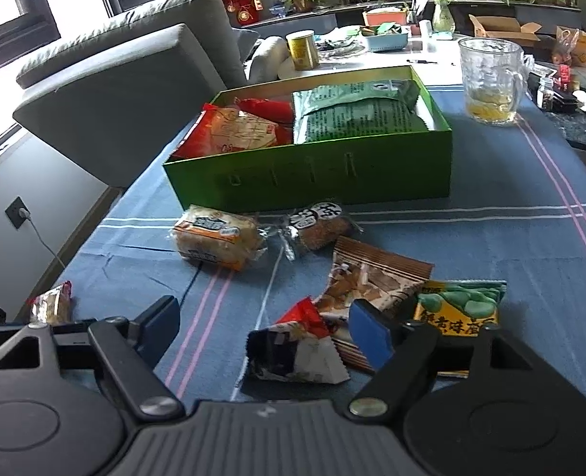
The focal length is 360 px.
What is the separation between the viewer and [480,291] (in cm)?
20.7

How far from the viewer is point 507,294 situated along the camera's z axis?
0.718 feet

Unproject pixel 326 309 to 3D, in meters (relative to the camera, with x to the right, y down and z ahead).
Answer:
(0.022, 0.046, 0.229)

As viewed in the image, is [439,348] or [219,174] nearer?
[439,348]

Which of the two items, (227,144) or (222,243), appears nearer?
(222,243)

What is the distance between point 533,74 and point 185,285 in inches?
44.51

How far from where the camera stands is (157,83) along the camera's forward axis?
63.2 cm

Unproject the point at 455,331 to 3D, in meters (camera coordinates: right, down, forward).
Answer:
(0.099, 0.057, 0.196)

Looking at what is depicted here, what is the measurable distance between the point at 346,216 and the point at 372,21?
1.190 metres

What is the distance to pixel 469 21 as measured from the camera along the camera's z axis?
1.882 metres

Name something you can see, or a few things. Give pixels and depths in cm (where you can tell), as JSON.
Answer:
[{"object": "orange bread pack", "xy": [219, 237], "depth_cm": 28.3}, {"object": "small round cake", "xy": [320, 223], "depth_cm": 28.3}, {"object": "green box", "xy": [332, 177], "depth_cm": 31.4}, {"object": "glass mug", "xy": [490, 89]}, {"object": "green-yellow pea bag", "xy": [459, 307], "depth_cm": 20.4}, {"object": "brown nut bag", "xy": [375, 283], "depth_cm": 23.5}]

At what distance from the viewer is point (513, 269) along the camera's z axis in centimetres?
23.2

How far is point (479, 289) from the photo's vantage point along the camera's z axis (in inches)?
8.26

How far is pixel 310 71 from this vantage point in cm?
99.6

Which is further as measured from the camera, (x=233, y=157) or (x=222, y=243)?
(x=233, y=157)

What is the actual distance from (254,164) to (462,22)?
243.3 centimetres

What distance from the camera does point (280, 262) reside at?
293mm

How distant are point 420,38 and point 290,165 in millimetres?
1130
